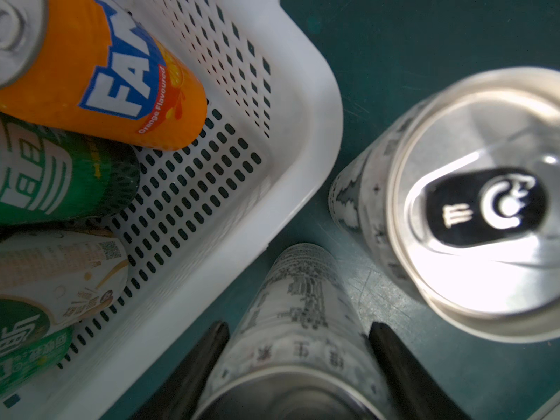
Operator: To get my fingers lined up with the white perforated plastic basket @ (x=223, y=191), which way and how far do I move sideways? Use a full sentence.
Robot: The left-right offset of the white perforated plastic basket @ (x=223, y=191) with respect to the end effector is 65 mm left.
Operator: Sideways distance, fingertips to the orange Fanta can @ (x=69, y=66)? Use a full sentence.
Robot: Compared with the fingertips, the orange Fanta can @ (x=69, y=66) sits off to the side by 88 mm left.
Operator: For alignment with the white perforated plastic basket @ (x=223, y=191), how much vertical motion in the tool frame does the gripper need? Use a full sentence.
Robot: In the gripper frame, the vertical correction needed to align with the white perforated plastic basket @ (x=223, y=191) is 6 mm up.
Operator: I need to know whether the tall silver can @ (x=295, y=368) is less than 29 mm from the hand's fingertips. Write 1 for yes and 0 for no.
Robot: 0
